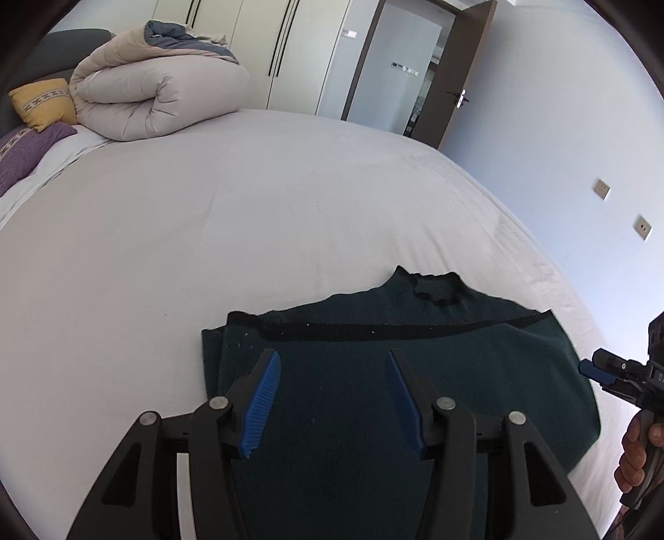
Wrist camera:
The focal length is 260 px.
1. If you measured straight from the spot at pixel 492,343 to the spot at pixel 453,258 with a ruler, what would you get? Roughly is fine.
About 16 centimetres.
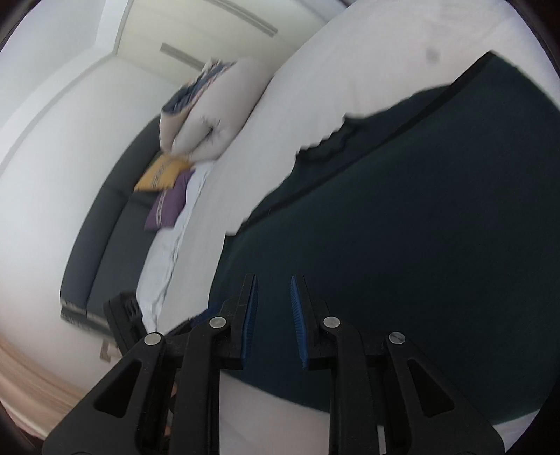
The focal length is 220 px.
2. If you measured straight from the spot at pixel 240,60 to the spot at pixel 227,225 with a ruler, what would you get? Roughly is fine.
About 120 centimetres.
